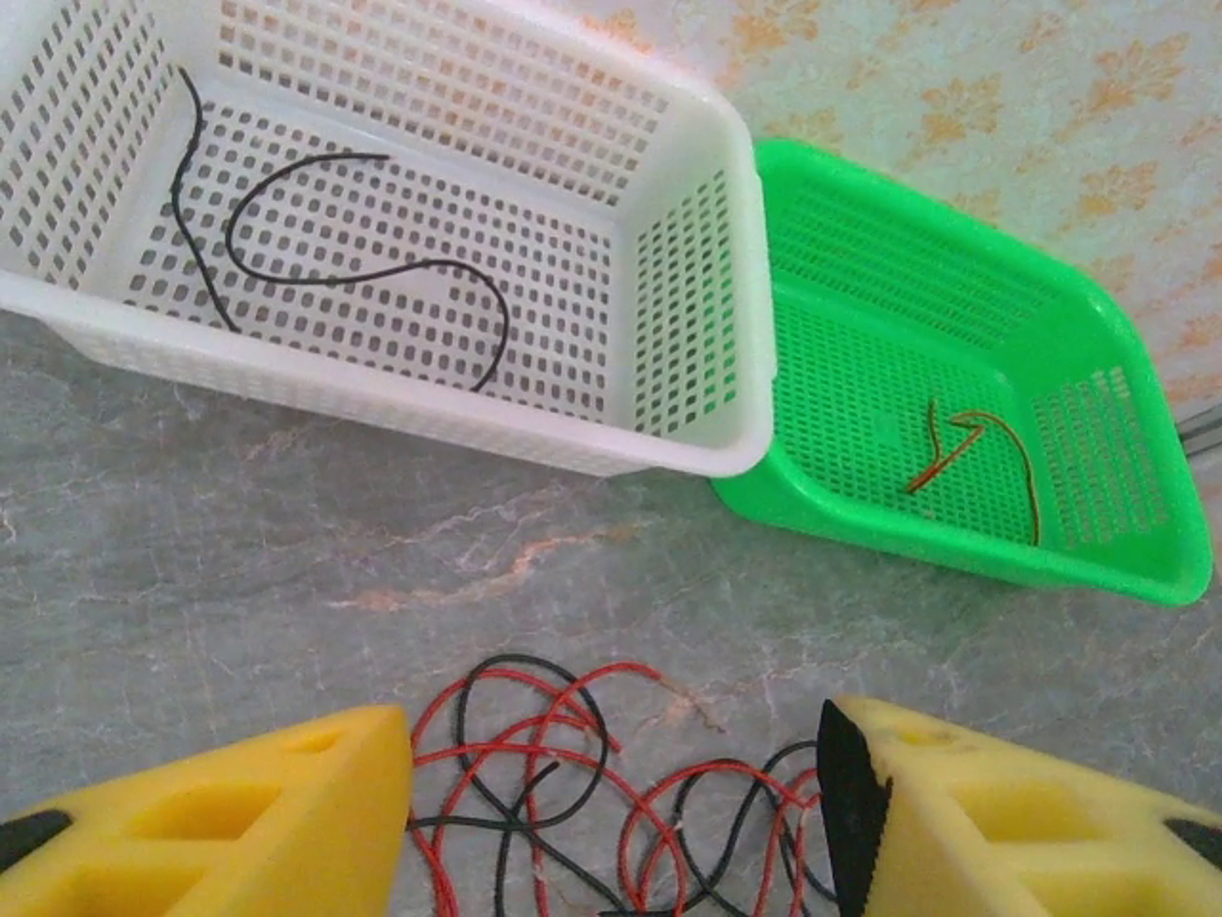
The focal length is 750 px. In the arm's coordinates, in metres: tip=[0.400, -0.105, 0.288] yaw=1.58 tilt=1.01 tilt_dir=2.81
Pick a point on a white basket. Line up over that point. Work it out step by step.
White basket: at (562, 163)
Spot straight below the gripper: (317, 812)
Gap right in the image ~ 0.084 m
Gap up in the image ~ 0.377 m
Image right, in the arm's axes = (cos(yaw), sin(yaw)) = (cos(1.58), sin(1.58)) = (-0.009, 1.000)
Image up, in the arm's axes = (-sin(yaw), cos(yaw)) = (-1.000, -0.009)
Move = gap right * image right + gap up * image up = 0.084 * (-0.009, 1.000) + 0.377 * (-1.000, -0.009) = (-0.378, 0.081) m
Goal = tip + move = (0.400, -0.105) + (-0.378, 0.081) = (0.022, -0.024) m
Distance to move = sqrt((-0.378)**2 + 0.081**2) = 0.387 m
Lined up to begin with (within 0.02 m)? 0.387 >= 0.02, so no
